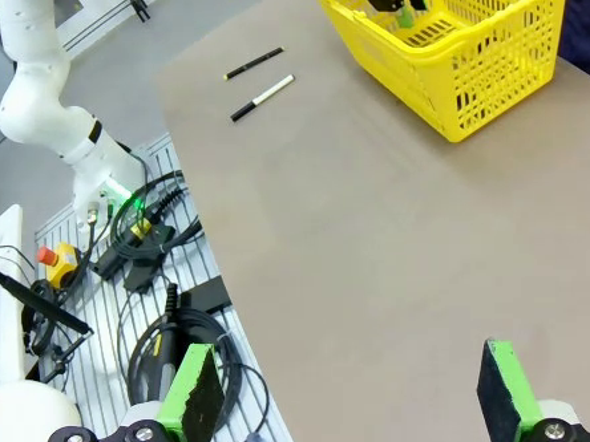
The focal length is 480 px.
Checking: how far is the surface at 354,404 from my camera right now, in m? 0.483 m
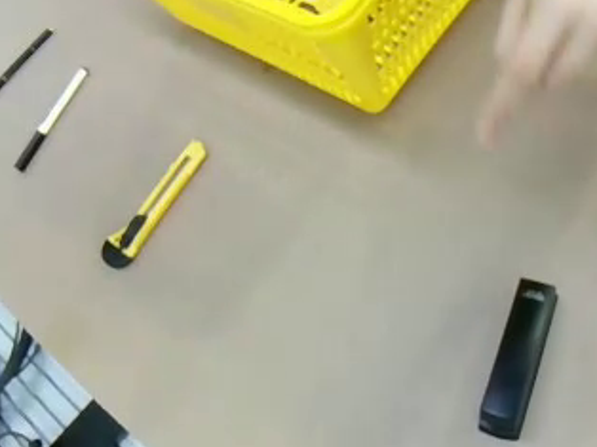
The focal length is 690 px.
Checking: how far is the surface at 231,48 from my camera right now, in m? 0.709 m
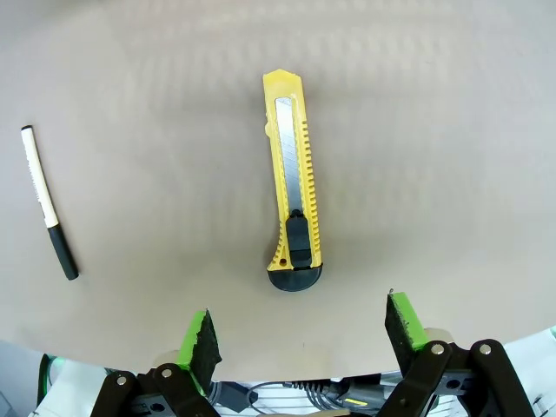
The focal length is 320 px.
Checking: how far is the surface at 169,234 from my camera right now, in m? 0.217 m
